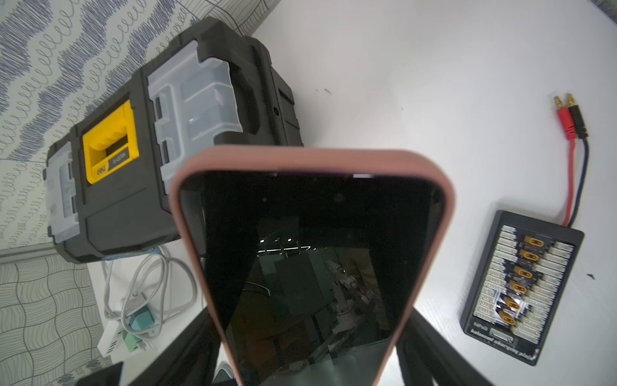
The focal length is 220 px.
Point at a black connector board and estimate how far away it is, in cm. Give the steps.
Pixel: (530, 252)
Opposite edges: (494, 347), (541, 220)
Span in pixels = √((541 − 494)² + (347 − 220)²) = 135 px
True span ≈ 14.0 cm
Distance from the camera = focal length × true span ÷ span in pixels = 220 × 14.0 ÷ 135 = 22.8 cm
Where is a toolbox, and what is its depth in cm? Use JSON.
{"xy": [209, 95], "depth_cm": 20.5}
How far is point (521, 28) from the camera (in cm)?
25.4
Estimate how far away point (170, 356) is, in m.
0.065
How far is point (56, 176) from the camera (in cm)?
33.1
